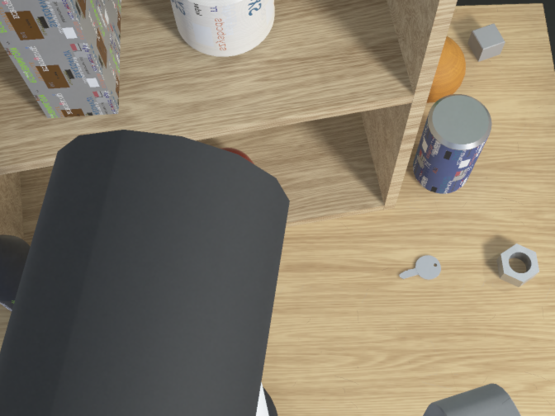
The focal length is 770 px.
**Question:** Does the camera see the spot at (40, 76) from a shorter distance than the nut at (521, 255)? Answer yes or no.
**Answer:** Yes

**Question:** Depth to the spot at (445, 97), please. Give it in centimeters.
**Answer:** 81.1 cm

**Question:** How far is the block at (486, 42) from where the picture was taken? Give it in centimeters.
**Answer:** 94.5 cm

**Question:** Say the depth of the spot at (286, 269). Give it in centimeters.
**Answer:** 87.1 cm

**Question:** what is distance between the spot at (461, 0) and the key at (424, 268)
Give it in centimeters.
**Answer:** 141.0 cm

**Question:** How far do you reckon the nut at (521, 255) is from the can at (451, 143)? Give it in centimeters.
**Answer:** 16.5 cm

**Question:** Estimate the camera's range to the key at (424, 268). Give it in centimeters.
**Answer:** 86.4 cm

